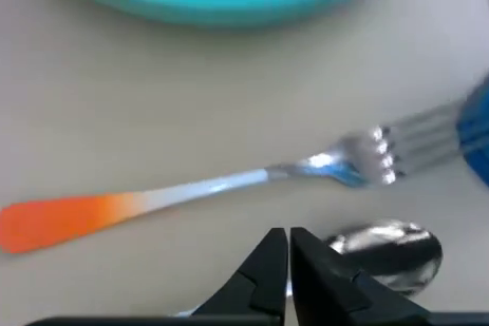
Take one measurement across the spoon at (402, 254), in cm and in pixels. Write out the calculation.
Physical span ≈ 3.6 cm
Edge pixels: (358, 227), (434, 275)
Span in pixels = √((434 - 358)² + (275 - 227)²) = 90 px
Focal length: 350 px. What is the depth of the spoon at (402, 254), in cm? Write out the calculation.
Distance from the camera = focal length × physical span / span in pixels = 350 × 3.6 / 90 = 14.0 cm
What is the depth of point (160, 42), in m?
0.17
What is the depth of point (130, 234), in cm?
14.2
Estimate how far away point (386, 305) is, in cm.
6.2
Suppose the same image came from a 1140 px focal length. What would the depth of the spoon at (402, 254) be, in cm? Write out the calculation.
Distance from the camera = focal length × physical span / span in pixels = 1140 × 3.6 / 90 = 45.6 cm
